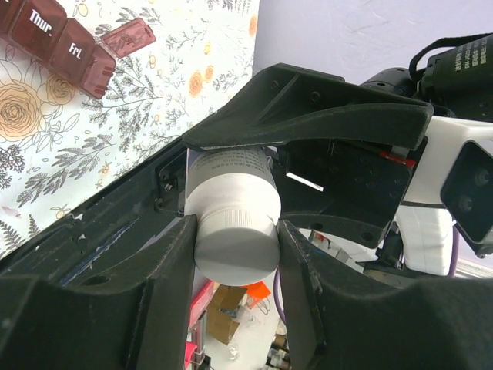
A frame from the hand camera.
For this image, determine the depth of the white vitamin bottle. 0.138 m
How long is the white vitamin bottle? 0.070 m
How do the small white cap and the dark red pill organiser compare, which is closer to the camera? the small white cap
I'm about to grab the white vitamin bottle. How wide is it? 0.039 m
